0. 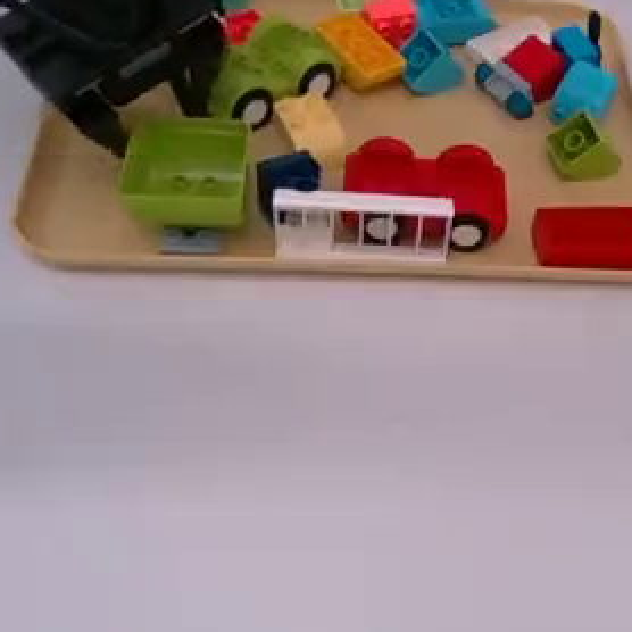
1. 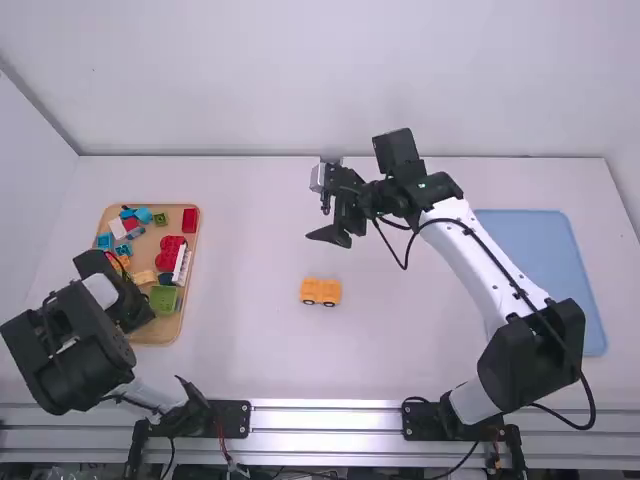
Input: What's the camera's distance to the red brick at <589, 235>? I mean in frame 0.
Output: I'd say 0.511 meters.
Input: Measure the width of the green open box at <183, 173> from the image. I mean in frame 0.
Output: It's about 0.067 meters across.
